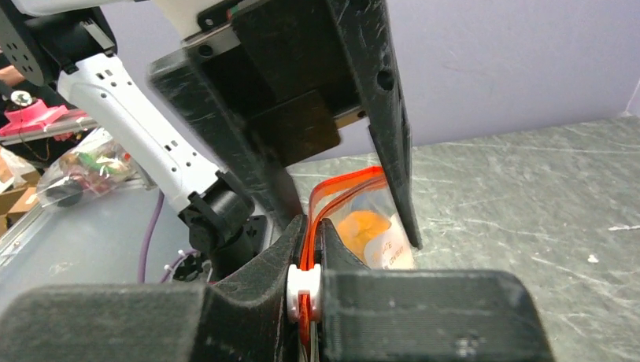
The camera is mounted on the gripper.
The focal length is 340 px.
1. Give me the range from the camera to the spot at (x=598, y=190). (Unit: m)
0.513
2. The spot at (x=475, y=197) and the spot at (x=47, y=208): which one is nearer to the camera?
spot at (x=475, y=197)
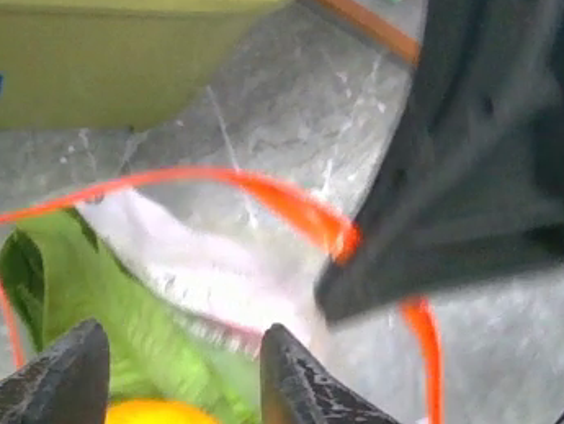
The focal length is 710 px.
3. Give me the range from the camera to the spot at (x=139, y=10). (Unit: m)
0.328
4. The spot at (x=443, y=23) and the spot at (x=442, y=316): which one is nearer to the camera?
spot at (x=443, y=23)
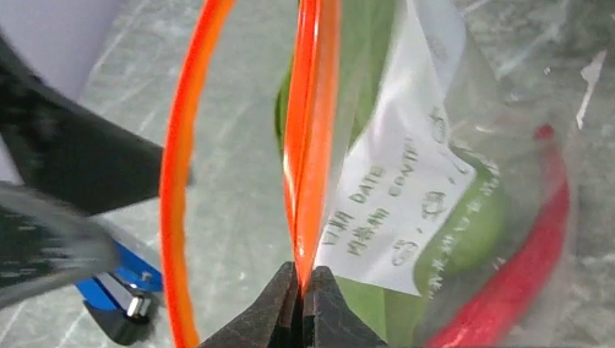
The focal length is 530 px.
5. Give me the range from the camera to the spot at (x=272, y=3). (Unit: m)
0.489
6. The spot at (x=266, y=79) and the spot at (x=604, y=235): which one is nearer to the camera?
spot at (x=604, y=235)
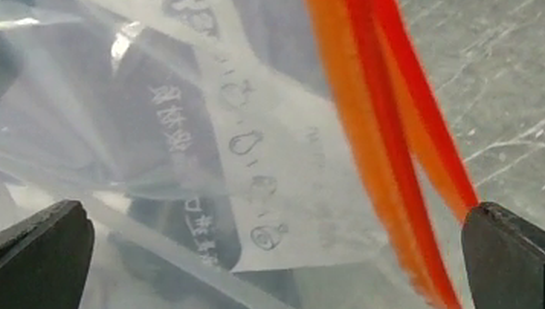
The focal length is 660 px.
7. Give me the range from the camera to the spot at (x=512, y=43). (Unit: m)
0.553
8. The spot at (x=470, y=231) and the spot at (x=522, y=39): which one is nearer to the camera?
spot at (x=470, y=231)
